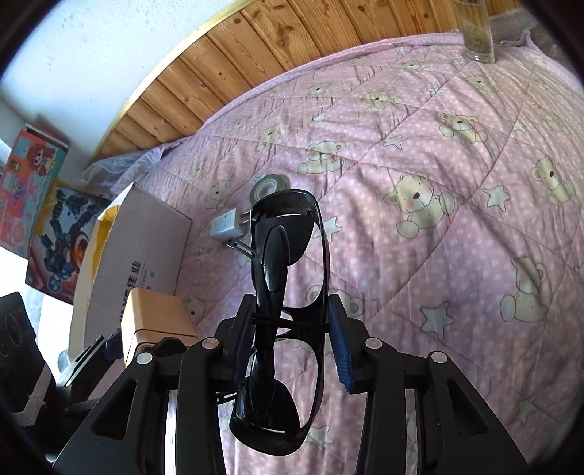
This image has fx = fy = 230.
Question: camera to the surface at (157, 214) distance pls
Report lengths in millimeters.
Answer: 281 millimeters.

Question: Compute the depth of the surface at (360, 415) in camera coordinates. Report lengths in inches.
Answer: 4.9 inches.

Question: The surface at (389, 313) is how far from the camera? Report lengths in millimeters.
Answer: 151 millimeters.

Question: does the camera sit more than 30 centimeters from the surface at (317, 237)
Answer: No.

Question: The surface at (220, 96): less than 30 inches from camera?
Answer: Yes.

